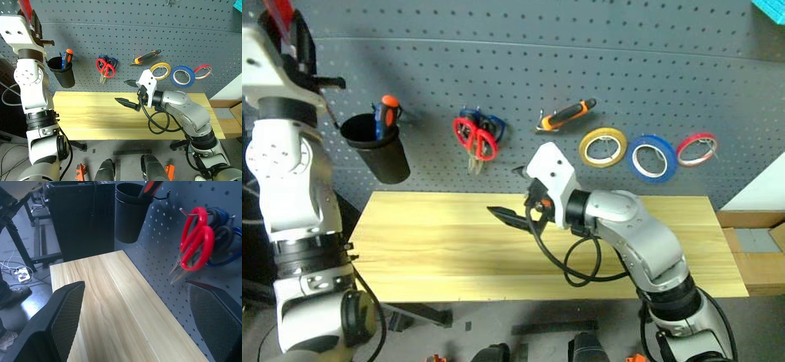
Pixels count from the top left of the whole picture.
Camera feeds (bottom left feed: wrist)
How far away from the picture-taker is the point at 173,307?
0.409m

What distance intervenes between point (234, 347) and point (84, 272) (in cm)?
50.6

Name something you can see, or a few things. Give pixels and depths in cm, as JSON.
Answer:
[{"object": "blue-handled scissors", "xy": [223, 215], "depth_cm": 20.6}, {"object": "red-handled scissors", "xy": [194, 243], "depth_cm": 22.7}]

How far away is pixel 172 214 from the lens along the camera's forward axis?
0.322 metres

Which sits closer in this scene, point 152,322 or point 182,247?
point 182,247

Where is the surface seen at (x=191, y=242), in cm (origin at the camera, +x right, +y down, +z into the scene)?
(11.8, -4.8, 24.2)

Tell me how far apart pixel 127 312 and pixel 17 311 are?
1046 millimetres

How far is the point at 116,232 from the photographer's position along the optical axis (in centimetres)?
39.8

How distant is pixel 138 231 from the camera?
0.384 meters

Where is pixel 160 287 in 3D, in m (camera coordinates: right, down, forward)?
(0.124, 0.047, 0.445)

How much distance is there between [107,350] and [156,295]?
21.9cm

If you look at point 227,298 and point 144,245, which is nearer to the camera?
point 227,298

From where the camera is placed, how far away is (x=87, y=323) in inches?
15.26

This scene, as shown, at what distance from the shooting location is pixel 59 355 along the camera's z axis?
2.47 inches

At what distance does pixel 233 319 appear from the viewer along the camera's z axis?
2.43 inches

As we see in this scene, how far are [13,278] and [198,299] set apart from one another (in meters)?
1.572

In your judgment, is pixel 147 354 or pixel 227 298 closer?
pixel 227 298

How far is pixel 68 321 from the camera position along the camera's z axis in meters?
0.073
